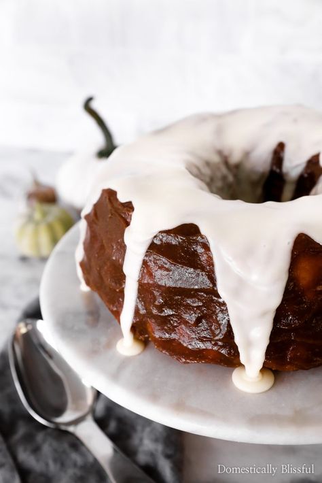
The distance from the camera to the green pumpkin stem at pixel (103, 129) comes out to 69.1 cm.
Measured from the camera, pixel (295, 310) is 46.9 cm away.
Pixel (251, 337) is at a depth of 47.0 cm.
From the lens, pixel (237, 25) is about 74.7 cm away.
